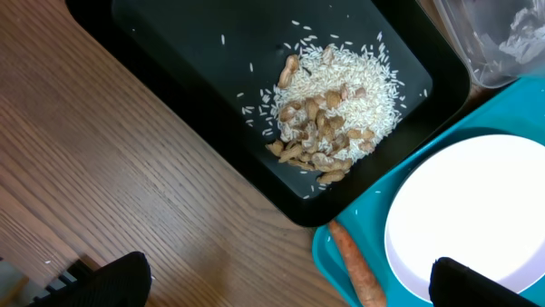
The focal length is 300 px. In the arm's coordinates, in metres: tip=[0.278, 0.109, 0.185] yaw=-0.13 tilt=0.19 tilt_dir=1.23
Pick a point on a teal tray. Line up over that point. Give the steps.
Teal tray: at (532, 112)
Spot straight below the gripper: (282, 149)
Offset right in the picture ≈ 0.233 m
Offset up in the picture ≈ 0.036 m
Picture right, in the arm's axes = (cos(yaw), sin(yaw)) = (cos(-0.13), sin(-0.13)) = (0.992, -0.130)
Picture up, in the arm's axes = (-sin(yaw), cos(yaw)) = (0.130, 0.992)
Move = offset right × picture right + offset up × picture up = 0.233 × (0.992, -0.130) + 0.036 × (0.130, 0.992) = (0.236, 0.005) m
New position = tip + move = (0.278, 0.109) + (0.236, 0.005) = (0.514, 0.114) m
Distance to move = √(0.236² + 0.005²) = 0.236 m
Lined up to begin with (within 0.02 m)? 0.236 ≥ 0.02, so no
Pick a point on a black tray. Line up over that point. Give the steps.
Black tray: at (160, 35)
Spot straight below the gripper: (282, 149)
Offset right in the picture ≈ -0.103 m
Offset up in the picture ≈ 0.096 m
Picture right, in the arm's axes = (cos(yaw), sin(yaw)) = (cos(-0.13), sin(-0.13)) = (0.992, -0.130)
Picture up, in the arm's axes = (-sin(yaw), cos(yaw)) = (0.130, 0.992)
Move = offset right × picture right + offset up × picture up = -0.103 × (0.992, -0.130) + 0.096 × (0.130, 0.992) = (-0.090, 0.109) m
New position = tip + move = (0.278, 0.109) + (-0.090, 0.109) = (0.188, 0.218) m
Distance to move = √((-0.090)² + 0.109²) = 0.141 m
Lined up to begin with (within 0.02 m)? 0.141 ≥ 0.02, so no
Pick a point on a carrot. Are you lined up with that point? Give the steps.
Carrot: at (367, 286)
Spot straight below the gripper: (282, 149)
Offset right in the picture ≈ 0.084 m
Offset up in the picture ≈ -0.136 m
Picture right, in the arm's axes = (cos(yaw), sin(yaw)) = (cos(-0.13), sin(-0.13)) = (0.992, -0.130)
Picture up, in the arm's axes = (-sin(yaw), cos(yaw)) = (0.130, 0.992)
Move = offset right × picture right + offset up × picture up = 0.084 × (0.992, -0.130) + (-0.136) × (0.130, 0.992) = (0.066, -0.146) m
New position = tip + move = (0.278, 0.109) + (0.066, -0.146) = (0.344, -0.037) m
Distance to move = √(0.066² + (-0.146)²) = 0.160 m
Lined up (within 0.02 m)? 0.160 ≥ 0.02, so no
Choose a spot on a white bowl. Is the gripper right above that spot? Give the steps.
White bowl: at (484, 209)
Spot straight below the gripper: (282, 149)
Offset right in the picture ≈ 0.206 m
Offset up in the picture ≈ -0.063 m
Picture right, in the arm's axes = (cos(yaw), sin(yaw)) = (cos(-0.13), sin(-0.13)) = (0.992, -0.130)
Picture up, in the arm's axes = (-sin(yaw), cos(yaw)) = (0.130, 0.992)
Move = offset right × picture right + offset up × picture up = 0.206 × (0.992, -0.130) + (-0.063) × (0.130, 0.992) = (0.196, -0.089) m
New position = tip + move = (0.278, 0.109) + (0.196, -0.089) = (0.474, 0.020) m
Distance to move = √(0.196² + (-0.089)²) = 0.215 m
Lined up (within 0.02 m)? 0.215 ≥ 0.02, so no
